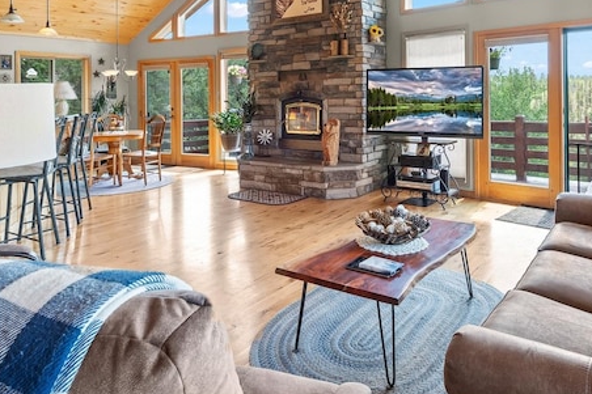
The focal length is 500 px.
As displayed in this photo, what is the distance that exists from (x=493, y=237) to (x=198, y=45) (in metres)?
6.60

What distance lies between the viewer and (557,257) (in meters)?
2.39

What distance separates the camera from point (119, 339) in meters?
0.62

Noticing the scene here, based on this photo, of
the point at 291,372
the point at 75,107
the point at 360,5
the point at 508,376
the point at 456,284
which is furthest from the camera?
the point at 75,107

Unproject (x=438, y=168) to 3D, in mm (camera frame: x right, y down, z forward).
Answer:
(1658, -338, 5763)

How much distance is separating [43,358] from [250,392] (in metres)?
0.66

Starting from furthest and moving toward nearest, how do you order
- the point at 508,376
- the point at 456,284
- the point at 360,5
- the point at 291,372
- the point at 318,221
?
the point at 360,5 > the point at 318,221 > the point at 456,284 > the point at 291,372 > the point at 508,376

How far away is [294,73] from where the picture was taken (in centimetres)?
695

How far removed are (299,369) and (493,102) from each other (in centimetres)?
475

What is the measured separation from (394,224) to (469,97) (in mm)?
3472

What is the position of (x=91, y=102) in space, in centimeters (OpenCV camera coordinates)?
(-402, -186, 984)

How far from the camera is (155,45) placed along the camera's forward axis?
9708 mm

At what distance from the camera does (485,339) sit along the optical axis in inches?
53.1

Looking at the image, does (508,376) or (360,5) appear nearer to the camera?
(508,376)

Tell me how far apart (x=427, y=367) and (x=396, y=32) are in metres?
5.30

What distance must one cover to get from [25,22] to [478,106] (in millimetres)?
7505

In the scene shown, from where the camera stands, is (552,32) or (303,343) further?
(552,32)

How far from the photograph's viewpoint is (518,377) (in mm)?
1257

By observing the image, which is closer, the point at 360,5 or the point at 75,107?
the point at 360,5

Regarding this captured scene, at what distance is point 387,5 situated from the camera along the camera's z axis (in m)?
6.65

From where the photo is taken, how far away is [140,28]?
32.2 ft

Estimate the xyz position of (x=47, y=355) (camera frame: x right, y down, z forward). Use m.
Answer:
(-0.29, 0.18, 0.59)

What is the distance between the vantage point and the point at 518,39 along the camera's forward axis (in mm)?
5698
